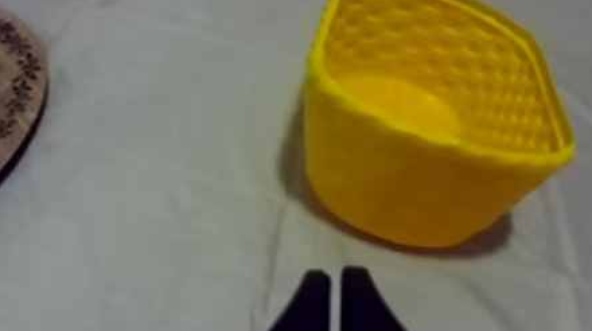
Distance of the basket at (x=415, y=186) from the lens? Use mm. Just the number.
293
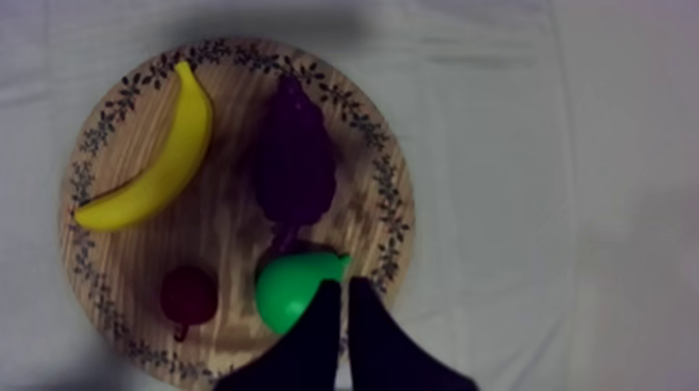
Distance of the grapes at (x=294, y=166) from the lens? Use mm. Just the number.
286
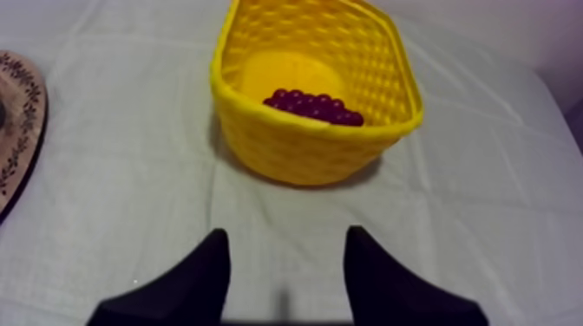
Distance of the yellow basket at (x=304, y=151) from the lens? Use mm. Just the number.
257
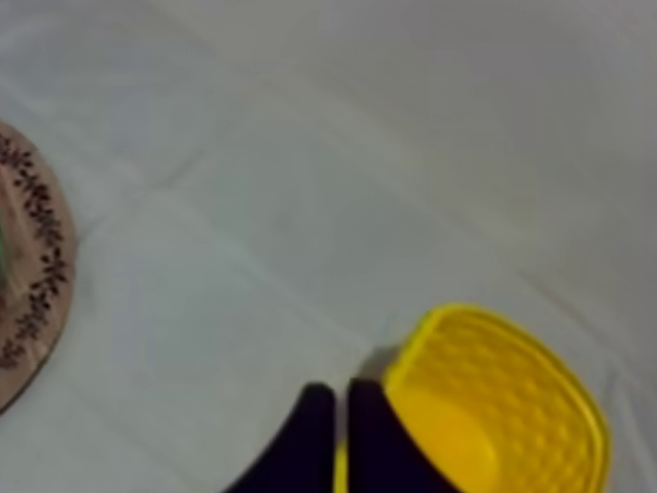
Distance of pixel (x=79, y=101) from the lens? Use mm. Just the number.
533
